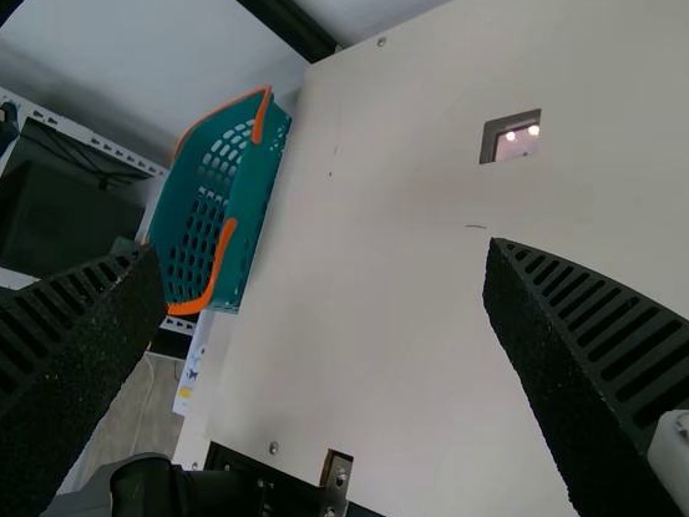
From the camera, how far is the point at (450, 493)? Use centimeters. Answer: 41.1
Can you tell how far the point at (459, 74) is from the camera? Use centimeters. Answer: 56.9
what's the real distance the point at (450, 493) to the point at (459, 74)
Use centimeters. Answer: 44.8
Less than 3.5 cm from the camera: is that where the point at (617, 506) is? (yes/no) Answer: No.
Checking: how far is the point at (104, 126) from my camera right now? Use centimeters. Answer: 136.7
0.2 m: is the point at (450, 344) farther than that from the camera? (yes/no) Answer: Yes.
